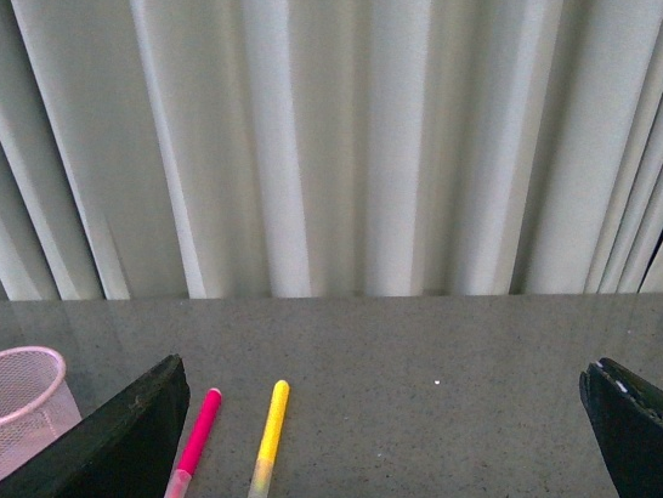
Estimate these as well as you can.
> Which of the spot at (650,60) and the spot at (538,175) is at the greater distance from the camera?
spot at (538,175)
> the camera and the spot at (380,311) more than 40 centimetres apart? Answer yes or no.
Yes
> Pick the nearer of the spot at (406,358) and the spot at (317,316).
spot at (406,358)
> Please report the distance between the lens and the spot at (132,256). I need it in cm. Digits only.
66.2
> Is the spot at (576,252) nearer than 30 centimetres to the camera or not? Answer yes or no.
No
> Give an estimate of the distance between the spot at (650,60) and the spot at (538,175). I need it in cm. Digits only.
17.0
